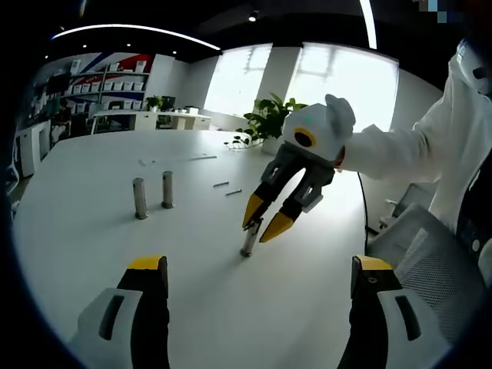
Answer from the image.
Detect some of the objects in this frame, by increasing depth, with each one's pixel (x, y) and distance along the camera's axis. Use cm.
- green potted plant: [265, 124], 83.9 cm
- white desk: [140, 121], 210.8 cm
- green potted plant: [154, 103], 247.6 cm

